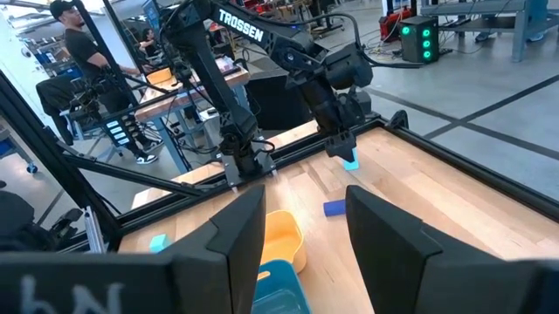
Robot, how far are your fingertips from the purple bar @ 334,208?
1. 29.6 centimeters
2. 43.7 centimeters
3. 64.6 centimeters
4. 95.5 centimeters
Answer: 2. 43.7 centimeters
How far does the hand have to reach forward to get level with the blue rectangular tray @ 281,292?
1. 36.0 centimeters
2. 13.5 centimeters
3. 22.0 centimeters
4. 8.2 centimeters
Answer: 3. 22.0 centimeters
How far ahead of your fingertips is the yellow rectangular tray @ 281,237, counting only the way the gripper faces?
1. 32.2 centimeters
2. 22.1 centimeters
Answer: 1. 32.2 centimeters
Before approaching the yellow rectangular tray @ 281,237, how far must I move horizontally and vertically to be lined up?
1. left by 0.6 centimeters and down by 25.9 centimeters
2. left by 0.6 centimeters and up by 25.9 centimeters
Answer: 1. left by 0.6 centimeters and down by 25.9 centimeters
how do i move the hand so it points straight at the blue rectangular tray @ 281,292, left/right and up/down
1. left by 0.6 centimeters and up by 28.1 centimeters
2. left by 0.6 centimeters and down by 28.1 centimeters
Answer: 2. left by 0.6 centimeters and down by 28.1 centimeters
